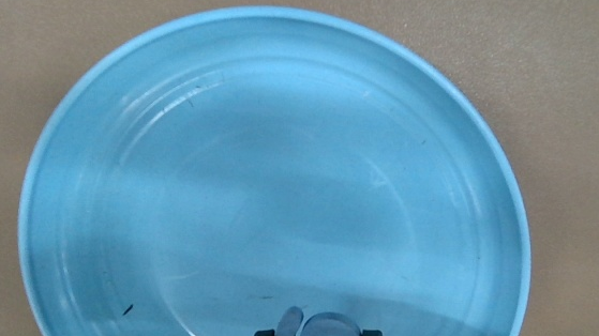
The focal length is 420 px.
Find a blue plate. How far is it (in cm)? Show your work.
Location: (450, 159)
Edges: (20, 214), (519, 193)
Size in pixels = √((519 − 20)² + (214 − 193)²) = 499 px
Real size ≈ 18.5 cm
Distance from the camera = focal length × real size / size in pixels = 420 × 18.5 / 499 = 15.6 cm
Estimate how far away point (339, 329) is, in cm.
14.9
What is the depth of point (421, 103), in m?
0.149
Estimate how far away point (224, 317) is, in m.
0.182
